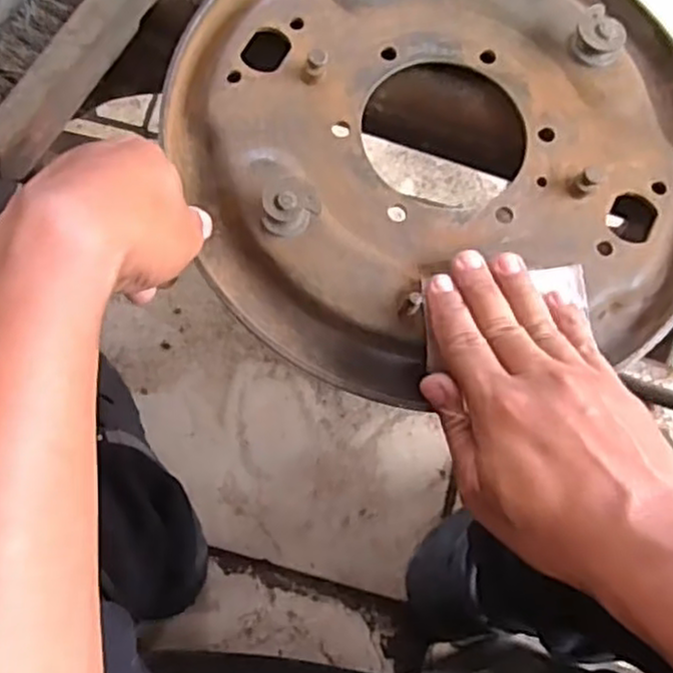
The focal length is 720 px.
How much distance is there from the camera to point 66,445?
0.224 m

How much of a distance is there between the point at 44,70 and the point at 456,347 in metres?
0.253

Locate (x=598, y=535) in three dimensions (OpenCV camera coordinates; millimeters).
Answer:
(98, 75, 287)

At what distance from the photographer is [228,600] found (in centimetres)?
67.0

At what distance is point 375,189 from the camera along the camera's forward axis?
391mm

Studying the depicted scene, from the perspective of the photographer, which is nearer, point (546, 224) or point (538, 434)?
point (538, 434)

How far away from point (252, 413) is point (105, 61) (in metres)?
0.404

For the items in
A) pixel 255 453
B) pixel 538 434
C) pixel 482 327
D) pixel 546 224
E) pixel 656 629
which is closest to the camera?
pixel 656 629

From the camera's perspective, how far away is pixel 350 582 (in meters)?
0.681

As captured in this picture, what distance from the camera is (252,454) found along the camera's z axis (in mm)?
706

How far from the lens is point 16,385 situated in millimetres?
215

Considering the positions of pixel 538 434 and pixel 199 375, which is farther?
pixel 199 375

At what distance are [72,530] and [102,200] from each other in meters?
0.119

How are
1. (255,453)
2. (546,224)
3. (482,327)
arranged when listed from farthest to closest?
(255,453) > (546,224) > (482,327)

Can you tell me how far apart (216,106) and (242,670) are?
0.350 m

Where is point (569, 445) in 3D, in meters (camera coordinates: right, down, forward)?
(0.092, 0.043, 0.300)

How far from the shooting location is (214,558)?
673 millimetres

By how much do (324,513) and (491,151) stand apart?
0.389 meters

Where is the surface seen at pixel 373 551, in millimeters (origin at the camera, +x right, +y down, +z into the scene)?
(33, 205, 702)

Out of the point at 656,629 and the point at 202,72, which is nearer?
the point at 656,629

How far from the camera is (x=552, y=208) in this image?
0.403m

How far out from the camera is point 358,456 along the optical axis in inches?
28.36

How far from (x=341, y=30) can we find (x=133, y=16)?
11.7 cm
